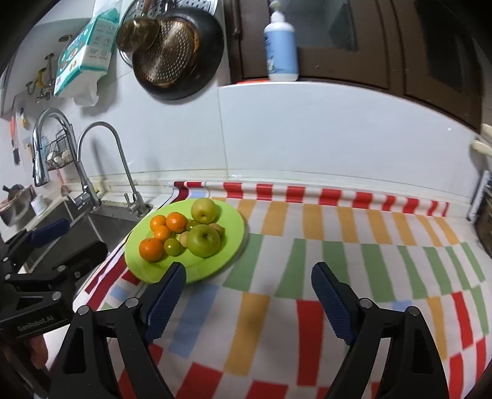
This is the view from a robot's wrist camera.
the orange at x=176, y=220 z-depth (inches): 12
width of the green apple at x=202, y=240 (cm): 5
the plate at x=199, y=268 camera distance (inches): 10
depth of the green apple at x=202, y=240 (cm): 26
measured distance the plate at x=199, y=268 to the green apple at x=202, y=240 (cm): 4
